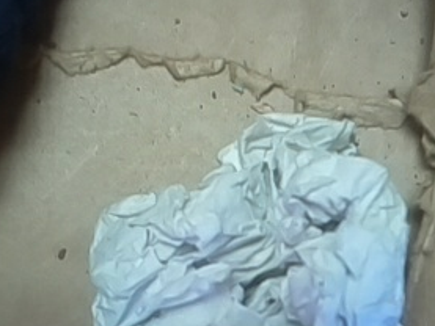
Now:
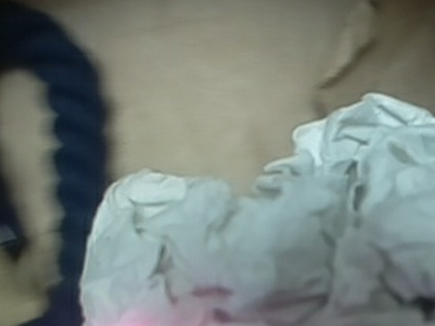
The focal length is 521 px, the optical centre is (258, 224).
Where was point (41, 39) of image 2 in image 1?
out of view
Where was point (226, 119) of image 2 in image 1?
out of view
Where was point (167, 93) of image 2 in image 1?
out of view
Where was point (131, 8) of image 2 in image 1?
out of view
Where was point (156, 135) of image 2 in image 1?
out of view
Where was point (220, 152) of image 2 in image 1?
out of view
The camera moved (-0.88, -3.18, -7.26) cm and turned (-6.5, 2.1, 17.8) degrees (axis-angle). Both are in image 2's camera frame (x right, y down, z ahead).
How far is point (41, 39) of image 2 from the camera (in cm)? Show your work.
Same point in image 1: out of view, so can't triangulate
Depth by eye: about 15.2 cm
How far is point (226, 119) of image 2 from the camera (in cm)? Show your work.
Same point in image 1: out of view, so can't triangulate
Depth by eye: about 17.1 cm
